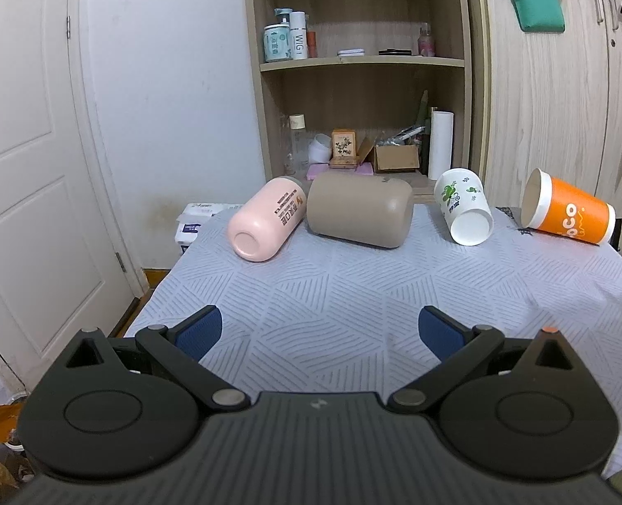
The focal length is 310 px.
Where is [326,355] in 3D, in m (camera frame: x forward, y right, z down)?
(0.218, 0.011, 0.077)

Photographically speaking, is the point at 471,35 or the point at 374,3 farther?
the point at 374,3

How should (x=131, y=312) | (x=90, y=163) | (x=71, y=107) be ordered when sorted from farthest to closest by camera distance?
(x=131, y=312), (x=90, y=163), (x=71, y=107)

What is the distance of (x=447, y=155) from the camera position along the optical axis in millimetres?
698

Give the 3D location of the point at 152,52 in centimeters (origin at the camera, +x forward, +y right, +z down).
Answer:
(85.4, -60.2, -73.8)

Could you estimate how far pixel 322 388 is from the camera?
0.193 meters

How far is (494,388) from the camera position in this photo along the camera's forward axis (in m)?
0.057

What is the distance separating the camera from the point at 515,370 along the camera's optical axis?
0.063 m

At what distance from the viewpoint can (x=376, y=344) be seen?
22.3cm

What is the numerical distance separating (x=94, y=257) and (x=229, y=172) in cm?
70.6

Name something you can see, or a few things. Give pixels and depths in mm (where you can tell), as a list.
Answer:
- white door (32, 187)
- pink cup (267, 223): 306 mm
- taupe cup (358, 212): 311 mm
- orange paper cup (569, 212): 280 mm
- open wooden shelf (362, 60): 560 mm
- pale patterned cloth (354, 304): 264 mm

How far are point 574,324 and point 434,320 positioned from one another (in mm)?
202

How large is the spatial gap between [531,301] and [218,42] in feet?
3.625

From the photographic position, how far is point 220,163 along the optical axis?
1084 mm

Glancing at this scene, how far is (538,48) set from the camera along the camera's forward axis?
408 mm

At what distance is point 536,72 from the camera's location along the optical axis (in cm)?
44.1

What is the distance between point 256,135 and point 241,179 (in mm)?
185

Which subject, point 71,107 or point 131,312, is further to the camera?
point 131,312
